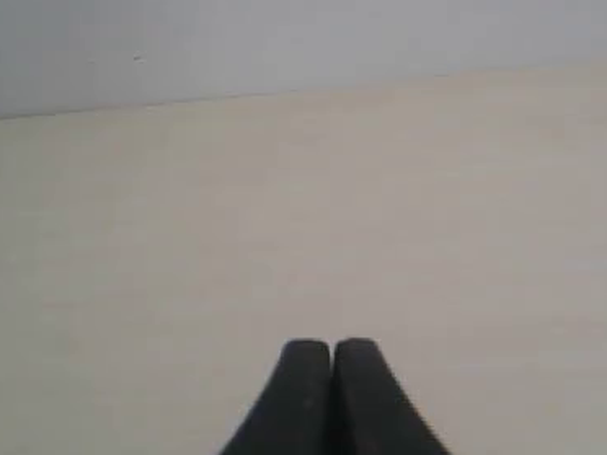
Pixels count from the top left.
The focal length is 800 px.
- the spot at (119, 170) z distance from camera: 23.9 in.
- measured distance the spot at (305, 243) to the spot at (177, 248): 3.2 in.
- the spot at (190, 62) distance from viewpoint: 27.3 in.
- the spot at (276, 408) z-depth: 3.7 in.
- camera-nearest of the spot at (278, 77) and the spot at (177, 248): The spot at (177, 248).
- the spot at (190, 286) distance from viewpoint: 18.8 in.
